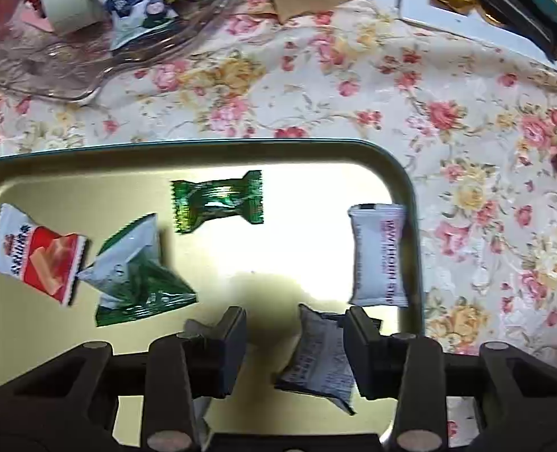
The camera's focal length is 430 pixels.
depth from camera for the tray at (201, 149) 25.7 centimeters.
What's the distance from my viewpoint to the spot at (187, 240)? 26.7 centimeters.
Camera distance of the spot at (236, 62)? 26.3 centimeters.
Could you estimate how far the spot at (16, 398) is from the camera? 6.5 centimeters.
Tell me how far into the scene the spot at (553, 273) sits, measured from the camera. 26.7 centimeters.
From the camera, how far is the spot at (153, 100)? 26.9 centimeters.
Estimate the distance between the camera and the spot at (284, 303). 26.3 centimeters.
